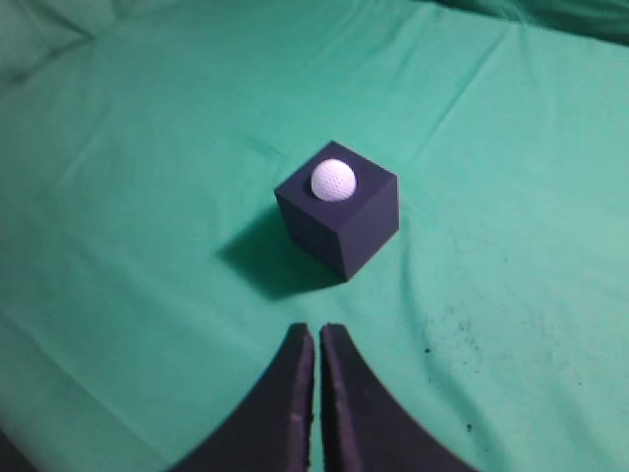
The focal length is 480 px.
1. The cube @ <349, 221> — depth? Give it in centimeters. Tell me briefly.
In this image, the depth of the cube @ <349, 221> is roughly 40.0 cm.
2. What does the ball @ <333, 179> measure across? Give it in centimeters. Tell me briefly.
The breadth of the ball @ <333, 179> is about 3.9 cm.
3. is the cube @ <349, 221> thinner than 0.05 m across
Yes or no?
No.
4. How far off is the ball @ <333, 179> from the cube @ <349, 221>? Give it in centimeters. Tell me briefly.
The direct distance between the cube @ <349, 221> and the ball @ <333, 179> works out to 4.0 cm.
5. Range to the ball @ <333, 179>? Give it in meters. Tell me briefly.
The ball @ <333, 179> is at a depth of 0.412 m.
